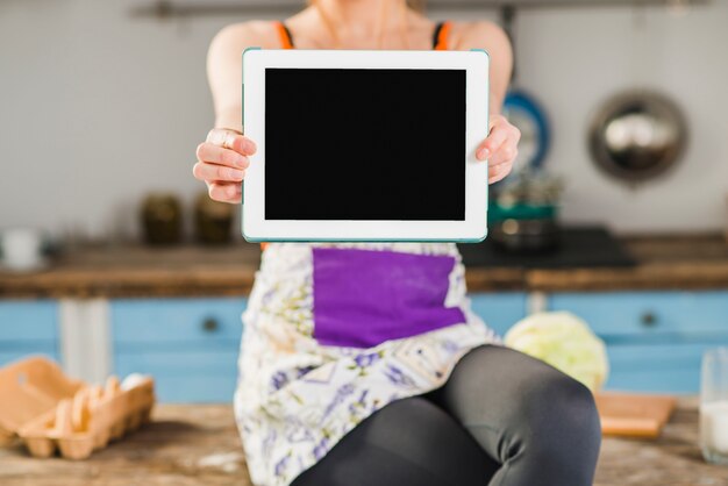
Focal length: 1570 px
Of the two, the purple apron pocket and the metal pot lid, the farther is the metal pot lid.
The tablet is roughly 0.21 m across.
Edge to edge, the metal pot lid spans 0.22 m.
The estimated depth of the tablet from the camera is 1.75 m.
